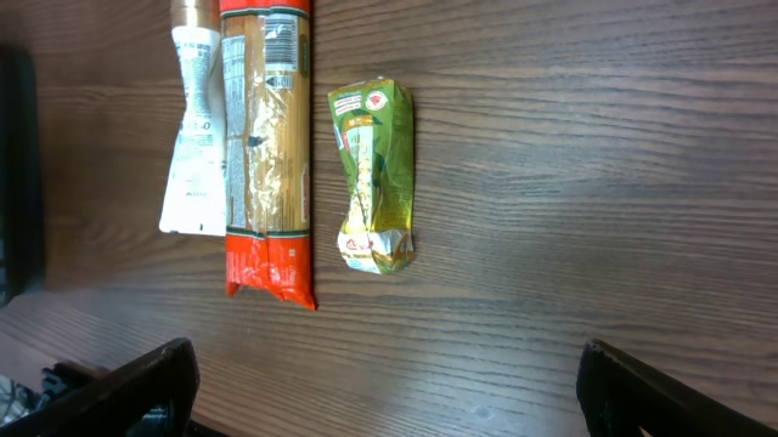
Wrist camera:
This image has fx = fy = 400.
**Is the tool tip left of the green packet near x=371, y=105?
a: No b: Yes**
a

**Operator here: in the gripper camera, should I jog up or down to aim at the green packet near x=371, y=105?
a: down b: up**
b

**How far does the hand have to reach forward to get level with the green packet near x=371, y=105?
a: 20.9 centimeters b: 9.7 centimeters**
a

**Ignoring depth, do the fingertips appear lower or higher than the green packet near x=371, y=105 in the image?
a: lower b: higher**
a

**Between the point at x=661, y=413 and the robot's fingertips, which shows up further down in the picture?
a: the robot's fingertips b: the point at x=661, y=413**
b

